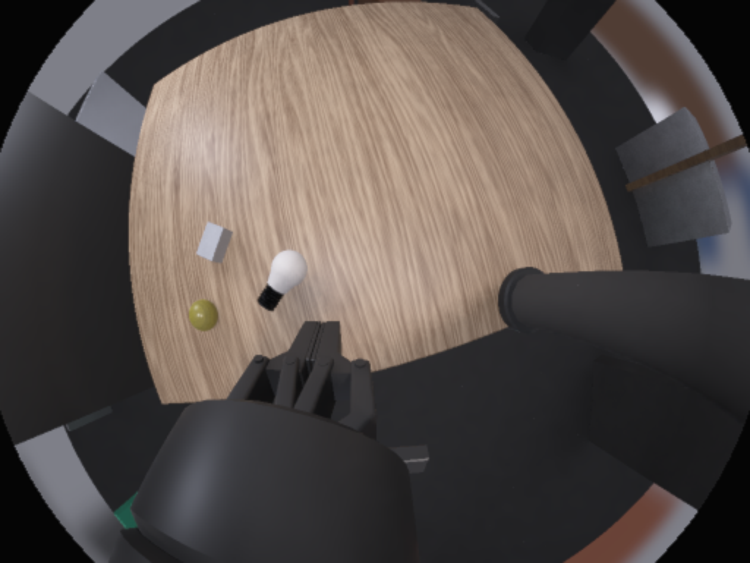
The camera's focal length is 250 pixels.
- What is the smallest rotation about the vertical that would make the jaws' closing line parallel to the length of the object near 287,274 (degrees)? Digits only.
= 54
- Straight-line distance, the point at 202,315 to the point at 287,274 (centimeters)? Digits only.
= 13.1
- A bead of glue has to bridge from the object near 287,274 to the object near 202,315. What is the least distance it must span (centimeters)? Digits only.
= 6.9
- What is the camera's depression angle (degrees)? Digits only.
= 88
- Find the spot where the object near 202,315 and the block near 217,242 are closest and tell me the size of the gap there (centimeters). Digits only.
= 5.1
